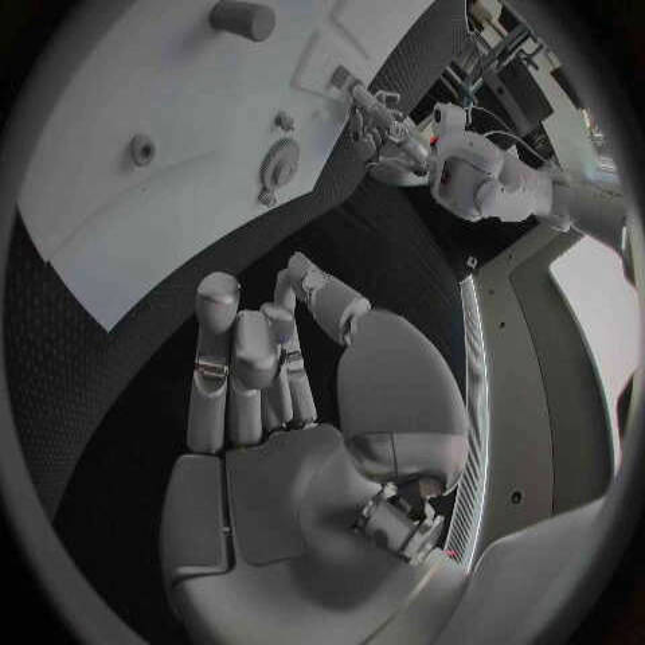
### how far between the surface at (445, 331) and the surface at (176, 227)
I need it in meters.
roughly 2.055 meters

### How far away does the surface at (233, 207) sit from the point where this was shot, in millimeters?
roughly 188 millimeters

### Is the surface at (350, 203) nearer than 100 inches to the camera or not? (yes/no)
yes

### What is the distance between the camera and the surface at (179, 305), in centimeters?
roughly 22.1 centimeters

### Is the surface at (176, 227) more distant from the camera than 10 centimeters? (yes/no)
yes

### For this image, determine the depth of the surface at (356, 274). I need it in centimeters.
roughly 105.2 centimeters

